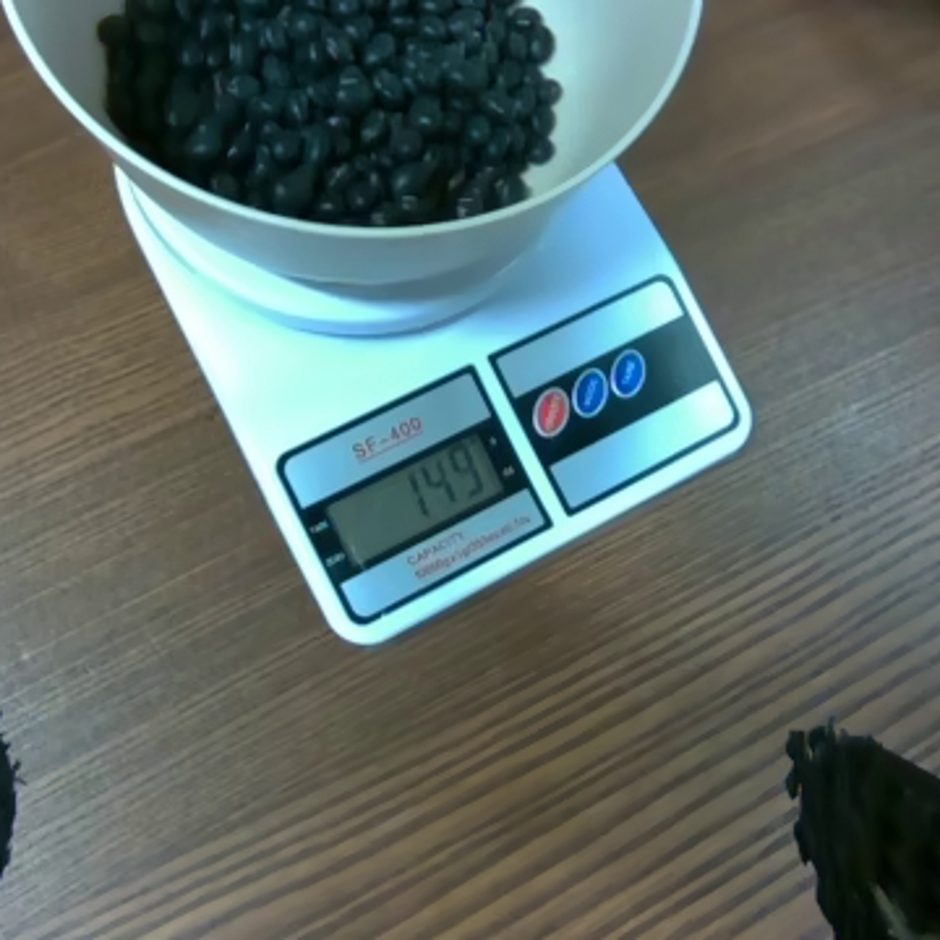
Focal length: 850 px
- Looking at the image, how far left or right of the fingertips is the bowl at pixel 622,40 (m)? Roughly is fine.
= 0.05 right
